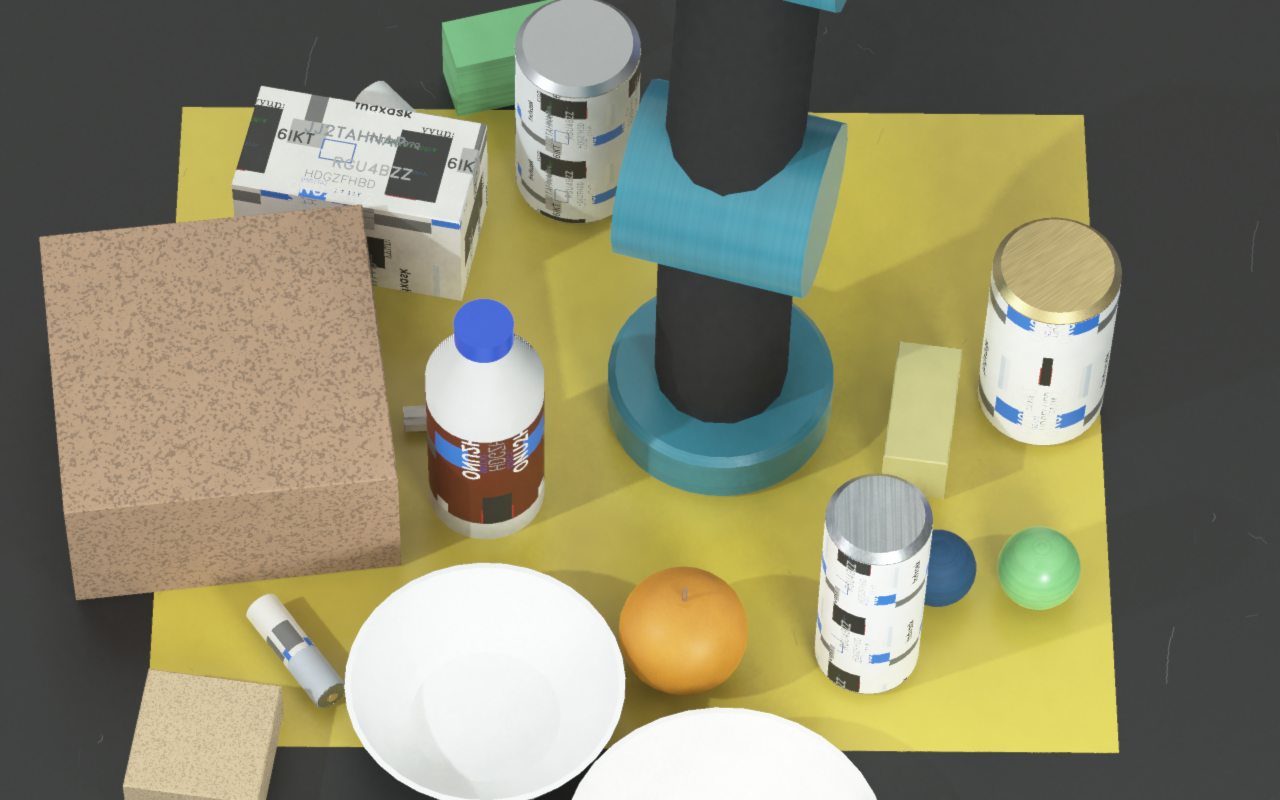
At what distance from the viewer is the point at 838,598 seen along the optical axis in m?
2.676

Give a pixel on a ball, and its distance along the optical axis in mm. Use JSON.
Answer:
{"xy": [948, 569], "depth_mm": 2744}

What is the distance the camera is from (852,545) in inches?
103.80

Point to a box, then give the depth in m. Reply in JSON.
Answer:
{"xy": [379, 171], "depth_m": 2.831}

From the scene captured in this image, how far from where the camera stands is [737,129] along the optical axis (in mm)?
2598

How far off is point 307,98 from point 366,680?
335mm

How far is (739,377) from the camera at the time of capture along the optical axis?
2.758 meters

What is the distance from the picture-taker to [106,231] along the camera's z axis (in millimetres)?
2792

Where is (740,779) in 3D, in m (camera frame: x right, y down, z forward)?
(0.050, 0.190, 2.704)

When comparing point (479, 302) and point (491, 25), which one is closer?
point (479, 302)

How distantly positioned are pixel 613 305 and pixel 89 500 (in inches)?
12.97

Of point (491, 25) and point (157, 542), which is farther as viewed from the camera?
point (491, 25)

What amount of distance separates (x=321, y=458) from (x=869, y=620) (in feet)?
0.947

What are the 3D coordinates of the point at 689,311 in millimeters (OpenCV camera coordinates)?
(25, -45, 2717)

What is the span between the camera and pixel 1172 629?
9.085 feet

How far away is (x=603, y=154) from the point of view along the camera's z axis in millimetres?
2850

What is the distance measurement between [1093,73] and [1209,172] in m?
0.090

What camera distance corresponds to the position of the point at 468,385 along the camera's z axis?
2694mm

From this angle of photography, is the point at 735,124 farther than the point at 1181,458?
No
